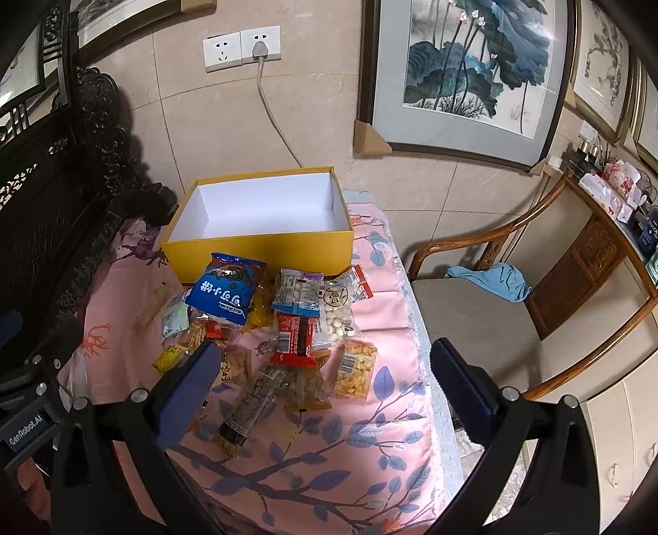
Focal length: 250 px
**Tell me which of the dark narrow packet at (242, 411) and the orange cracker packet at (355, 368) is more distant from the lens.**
The orange cracker packet.

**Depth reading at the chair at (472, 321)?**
Looks like 68.8cm.

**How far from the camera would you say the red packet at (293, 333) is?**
It's 34.2cm away.

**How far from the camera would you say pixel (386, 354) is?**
Close to 37.0cm.

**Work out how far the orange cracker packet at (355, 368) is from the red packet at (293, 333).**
~9.9cm

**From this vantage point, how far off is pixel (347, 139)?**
It's about 57.2cm away.

